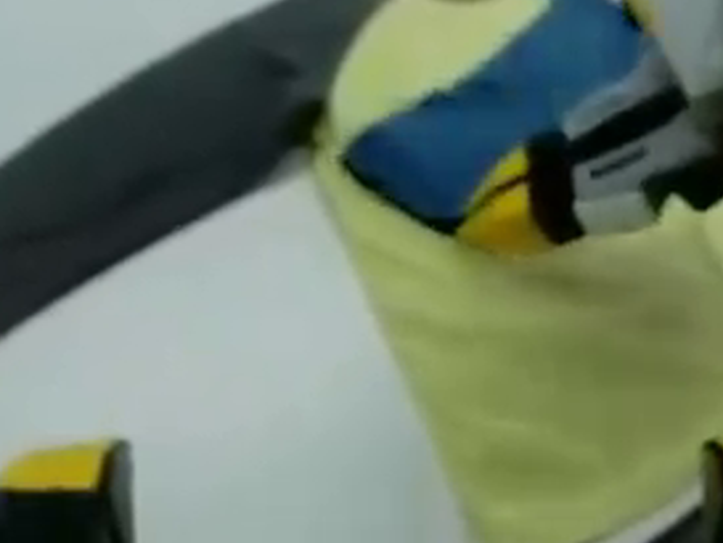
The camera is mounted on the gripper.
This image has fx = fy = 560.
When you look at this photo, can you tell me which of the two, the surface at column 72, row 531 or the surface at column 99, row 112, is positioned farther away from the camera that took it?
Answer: The surface at column 99, row 112
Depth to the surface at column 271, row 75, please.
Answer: 33.2 cm
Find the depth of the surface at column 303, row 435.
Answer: 21.8 cm
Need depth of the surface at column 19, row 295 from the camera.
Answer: 23.3 cm
